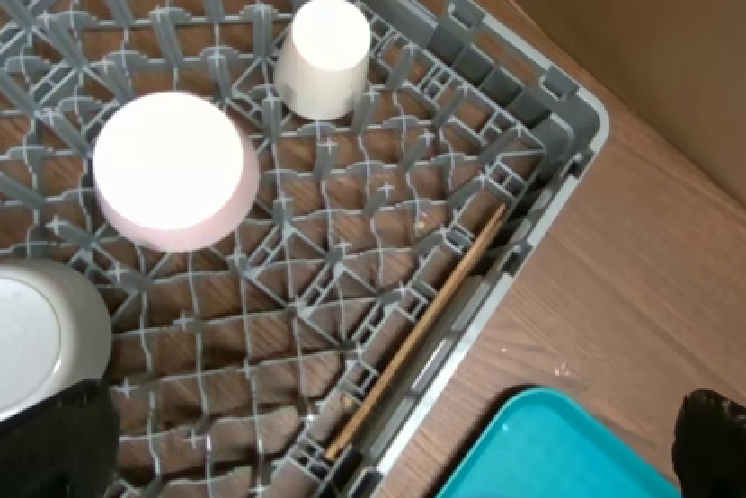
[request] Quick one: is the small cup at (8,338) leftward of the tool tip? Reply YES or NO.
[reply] YES
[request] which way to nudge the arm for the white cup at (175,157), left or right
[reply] left
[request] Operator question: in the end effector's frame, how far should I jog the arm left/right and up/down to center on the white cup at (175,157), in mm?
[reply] left 153 millimetres; down 74 millimetres
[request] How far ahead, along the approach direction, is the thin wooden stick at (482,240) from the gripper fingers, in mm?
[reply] approx. 373 millimetres
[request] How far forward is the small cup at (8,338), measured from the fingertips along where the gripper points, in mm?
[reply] approx. 209 millimetres
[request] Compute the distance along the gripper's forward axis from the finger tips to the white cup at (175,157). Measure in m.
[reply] approx. 0.303 metres
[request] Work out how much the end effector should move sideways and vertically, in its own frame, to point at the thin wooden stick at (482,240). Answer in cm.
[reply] right 7.3 centimetres; down 17.7 centimetres
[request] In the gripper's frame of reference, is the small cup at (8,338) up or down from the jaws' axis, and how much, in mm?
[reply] down 155 millimetres
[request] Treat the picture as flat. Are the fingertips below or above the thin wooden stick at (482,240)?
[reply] below
